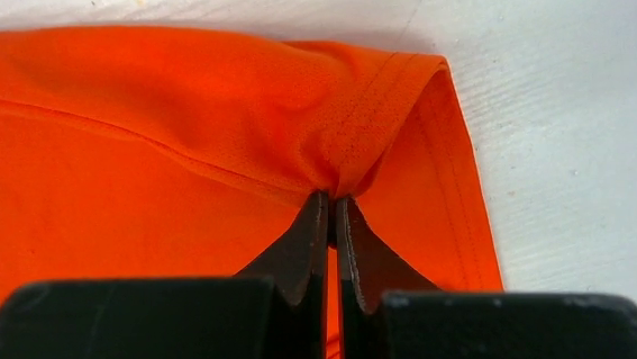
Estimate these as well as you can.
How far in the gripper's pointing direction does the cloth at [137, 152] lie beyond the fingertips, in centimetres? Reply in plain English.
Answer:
The forward offset of the cloth at [137, 152] from the gripper's fingertips along the tool axis is 4.2 centimetres.
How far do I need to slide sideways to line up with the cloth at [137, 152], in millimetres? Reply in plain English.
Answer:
The side-to-side move that centers the gripper on the cloth at [137, 152] is 87 millimetres to the left.
